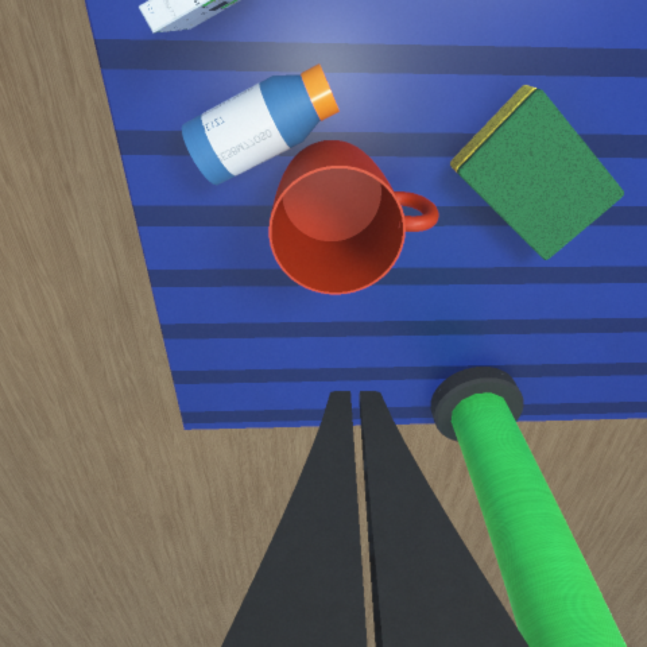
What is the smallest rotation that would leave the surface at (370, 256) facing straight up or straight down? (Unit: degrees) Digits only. 88
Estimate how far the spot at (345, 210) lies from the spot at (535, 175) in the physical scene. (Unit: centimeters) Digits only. 13.6
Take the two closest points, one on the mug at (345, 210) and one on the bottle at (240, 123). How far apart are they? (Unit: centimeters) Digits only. 0.6
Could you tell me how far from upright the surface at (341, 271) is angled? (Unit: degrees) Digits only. 1
